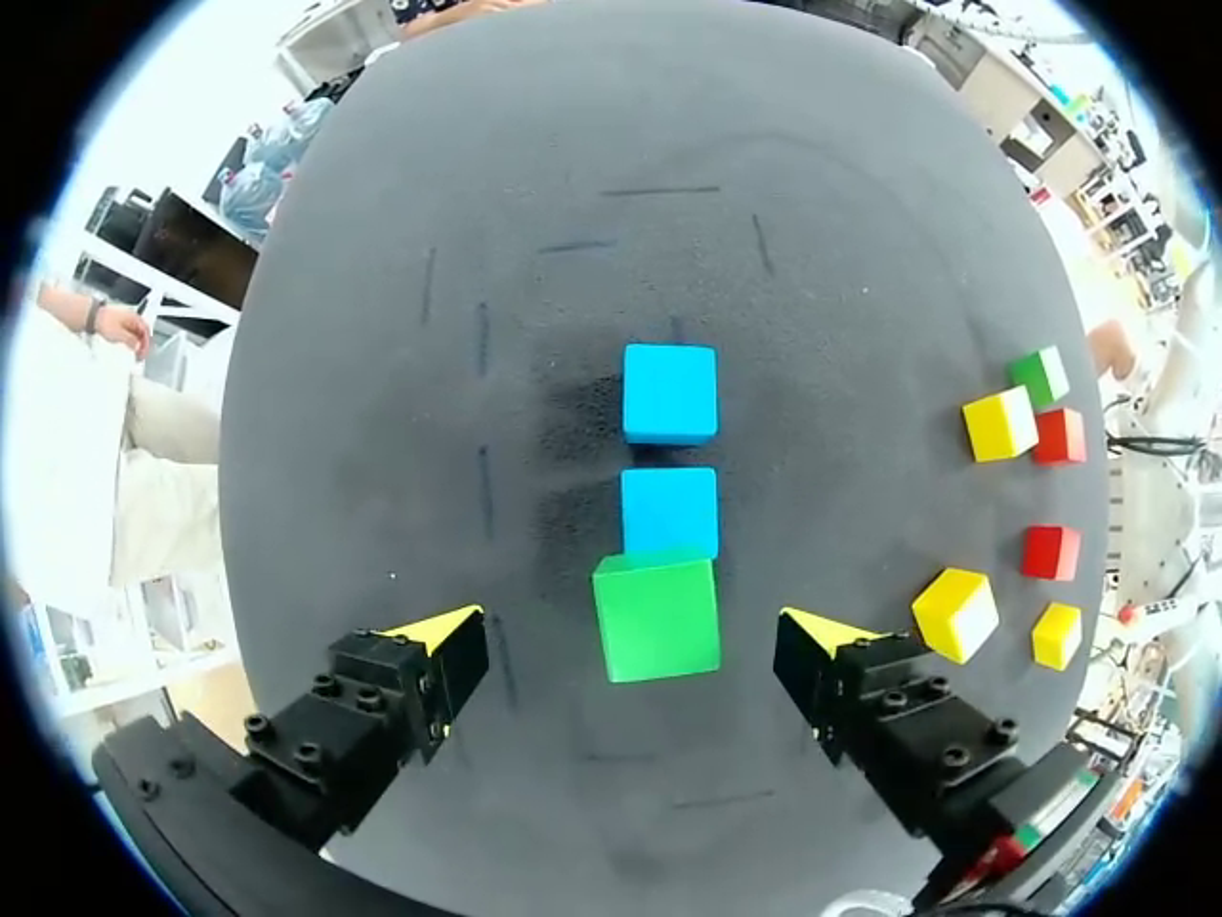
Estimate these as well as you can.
**Question:** Edge to edge, how wide is the blue cube located at x=669, y=377? Roughly is fine.
**Answer:** 29 mm

**Question:** Tell me how far into the scene the blue cube located at x=669, y=377 sits, measured from the camera. Roughly is fine.
**Answer:** 128 mm

**Question:** Identify the one closer to the camera: the yellow cube located at x=957, y=610 or the green cube located at x=655, y=597.
**Answer:** the green cube

